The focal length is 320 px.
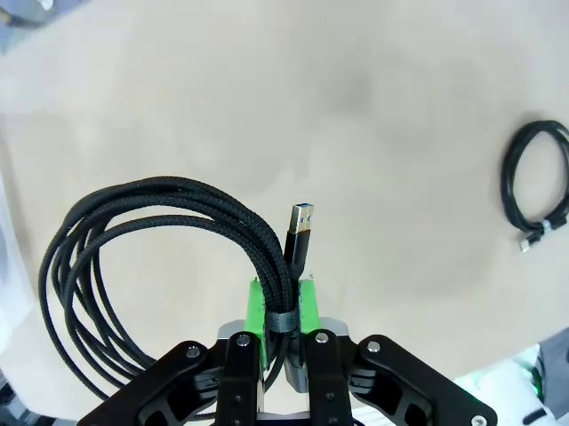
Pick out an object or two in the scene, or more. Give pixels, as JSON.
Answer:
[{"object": "USB plug", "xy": [300, 229]}]

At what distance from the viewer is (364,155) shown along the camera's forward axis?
31.4 centimetres

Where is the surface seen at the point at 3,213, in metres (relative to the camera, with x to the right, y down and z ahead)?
(-0.374, -0.007, 0.314)

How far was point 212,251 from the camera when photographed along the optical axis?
0.339m

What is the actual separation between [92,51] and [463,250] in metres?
0.487

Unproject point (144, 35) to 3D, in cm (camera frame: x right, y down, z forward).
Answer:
(-14.6, -19.4, 28.0)

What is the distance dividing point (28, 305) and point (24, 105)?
0.287m

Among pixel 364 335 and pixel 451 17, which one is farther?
pixel 364 335

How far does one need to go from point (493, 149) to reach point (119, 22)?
0.445 metres

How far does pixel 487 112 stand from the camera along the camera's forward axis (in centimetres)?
30.0

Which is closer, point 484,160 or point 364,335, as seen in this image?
point 484,160

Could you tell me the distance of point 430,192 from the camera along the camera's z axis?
0.323m

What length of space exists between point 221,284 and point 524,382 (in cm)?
67.5

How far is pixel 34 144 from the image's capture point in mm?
306

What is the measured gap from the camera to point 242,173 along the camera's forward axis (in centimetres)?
31.8

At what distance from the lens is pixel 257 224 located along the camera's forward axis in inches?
4.99

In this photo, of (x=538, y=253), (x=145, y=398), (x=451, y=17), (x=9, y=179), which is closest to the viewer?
(x=145, y=398)

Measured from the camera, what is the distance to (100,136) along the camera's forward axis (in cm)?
30.6
